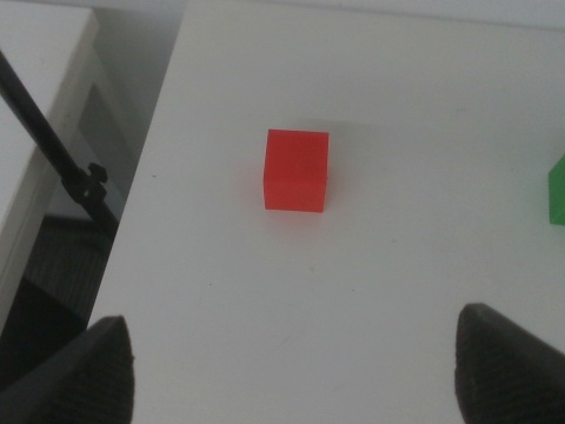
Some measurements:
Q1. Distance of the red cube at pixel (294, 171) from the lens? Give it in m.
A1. 0.414 metres.

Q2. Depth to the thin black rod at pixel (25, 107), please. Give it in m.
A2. 0.410 metres.

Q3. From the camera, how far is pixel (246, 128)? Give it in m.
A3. 0.497 metres.

